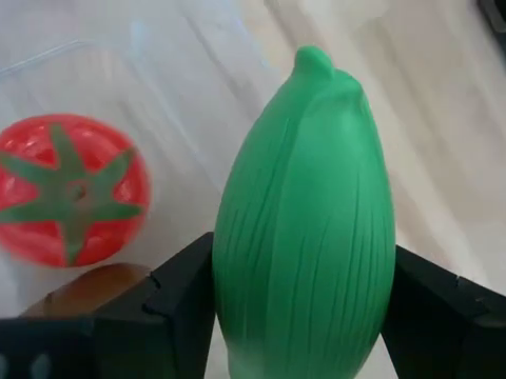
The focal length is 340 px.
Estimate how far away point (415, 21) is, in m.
0.244
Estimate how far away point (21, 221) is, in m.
0.103
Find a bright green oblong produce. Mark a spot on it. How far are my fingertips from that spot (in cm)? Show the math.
Where the fingertips would meet: pixel (298, 252), depth ≈ 11.0 cm
Bright green oblong produce: pixel (307, 211), depth ≈ 6.7 cm
Ahead = object depth - fingertip depth = 6.7 - 11.0 = -4.3 cm
Right of the fingertips ≈ -0.2 cm
Down from the fingertips ≈ -1.5 cm
Distance = sqrt(ahead^2 + right^2 + down^2) = sqrt((-4.3)^2 + (-0.2)^2 + (-1.5)^2) = 4.6 cm
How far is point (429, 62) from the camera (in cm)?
24.6
